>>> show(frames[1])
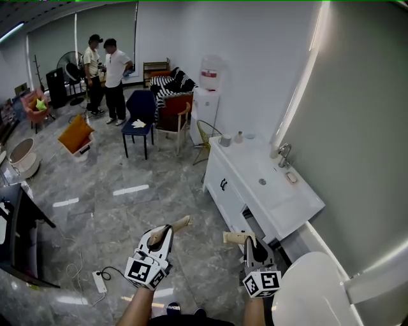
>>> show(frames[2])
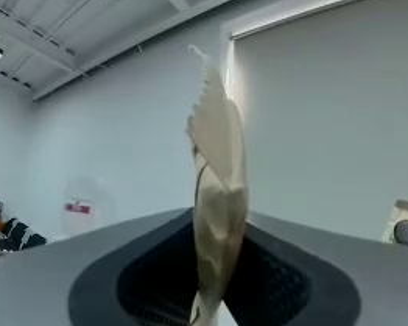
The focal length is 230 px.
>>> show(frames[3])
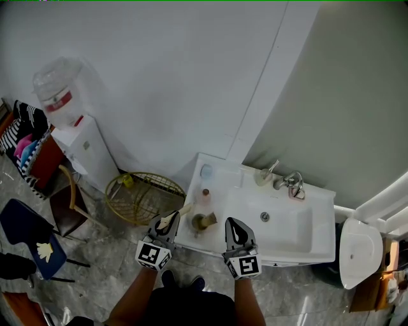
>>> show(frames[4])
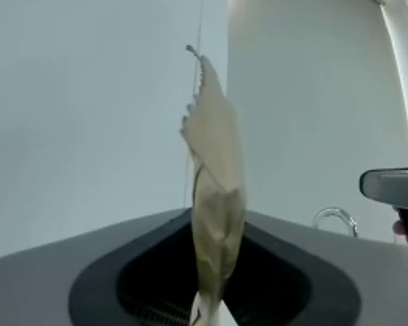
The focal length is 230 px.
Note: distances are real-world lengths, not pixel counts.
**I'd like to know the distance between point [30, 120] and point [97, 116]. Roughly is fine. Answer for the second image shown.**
2.7 metres

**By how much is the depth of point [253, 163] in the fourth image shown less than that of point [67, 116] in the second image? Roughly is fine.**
2.1 metres

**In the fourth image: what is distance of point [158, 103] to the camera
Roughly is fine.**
0.6 metres

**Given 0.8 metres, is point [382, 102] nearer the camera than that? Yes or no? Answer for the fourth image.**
no

